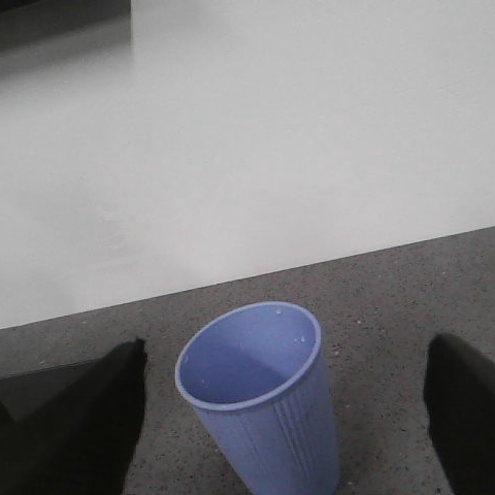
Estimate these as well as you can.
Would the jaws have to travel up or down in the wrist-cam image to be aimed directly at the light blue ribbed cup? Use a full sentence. To line up on the light blue ribbed cup, the camera view shows the gripper should go down.
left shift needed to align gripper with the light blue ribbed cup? Yes
